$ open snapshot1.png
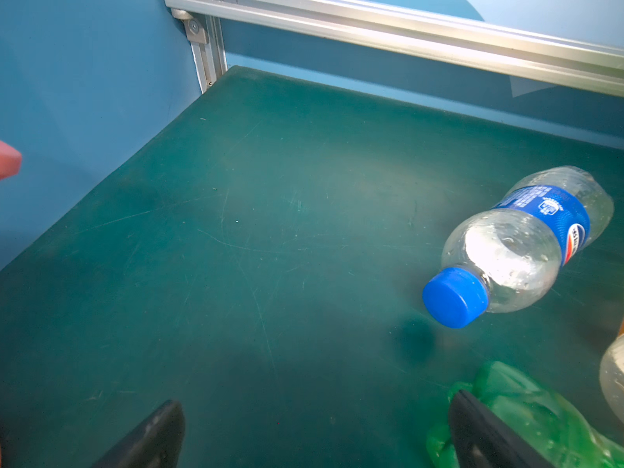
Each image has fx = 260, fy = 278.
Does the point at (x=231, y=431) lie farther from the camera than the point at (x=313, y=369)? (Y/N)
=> N
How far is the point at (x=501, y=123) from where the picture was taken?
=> 34.7 centimetres from the camera.
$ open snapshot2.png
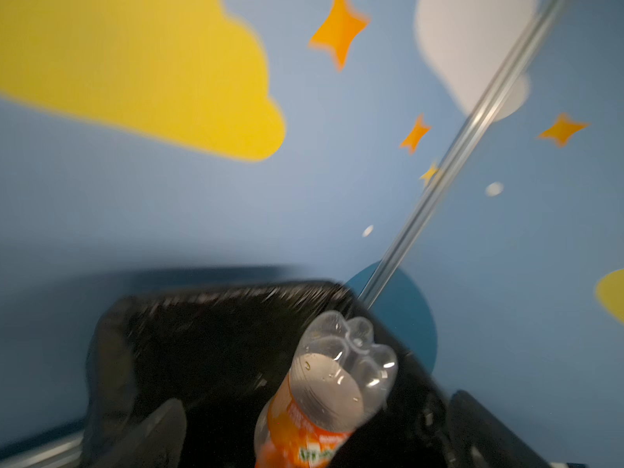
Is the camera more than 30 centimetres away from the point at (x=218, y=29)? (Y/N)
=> N
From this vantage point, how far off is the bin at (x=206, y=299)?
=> About 26.5 centimetres from the camera.
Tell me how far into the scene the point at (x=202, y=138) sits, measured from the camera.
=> Its depth is about 25.1 centimetres.
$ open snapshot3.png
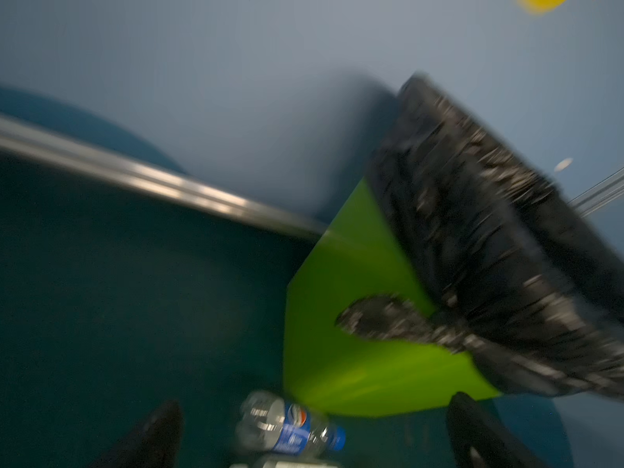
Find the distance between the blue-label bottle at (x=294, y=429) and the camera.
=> It's about 33.2 centimetres away.
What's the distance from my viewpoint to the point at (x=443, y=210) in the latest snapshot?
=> That's 20.5 centimetres.
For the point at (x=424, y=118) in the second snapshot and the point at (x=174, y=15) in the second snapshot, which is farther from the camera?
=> It would be the point at (x=424, y=118) in the second snapshot.
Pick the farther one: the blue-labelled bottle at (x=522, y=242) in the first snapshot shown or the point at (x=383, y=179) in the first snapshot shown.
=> The point at (x=383, y=179) in the first snapshot shown, by depth.
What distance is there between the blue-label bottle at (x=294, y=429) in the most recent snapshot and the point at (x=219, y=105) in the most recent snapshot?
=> Roughly 42.7 centimetres in a straight line.
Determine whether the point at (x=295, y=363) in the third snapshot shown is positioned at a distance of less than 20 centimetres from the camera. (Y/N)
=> N
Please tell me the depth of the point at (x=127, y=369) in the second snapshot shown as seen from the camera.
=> Roughly 18.4 centimetres from the viewpoint.
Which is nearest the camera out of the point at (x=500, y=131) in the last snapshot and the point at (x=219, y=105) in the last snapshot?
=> The point at (x=219, y=105) in the last snapshot is the nearer one.
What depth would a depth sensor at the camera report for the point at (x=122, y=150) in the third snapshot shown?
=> Approximately 40.8 centimetres.
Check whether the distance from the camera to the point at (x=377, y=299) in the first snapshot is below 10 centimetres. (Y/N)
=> N
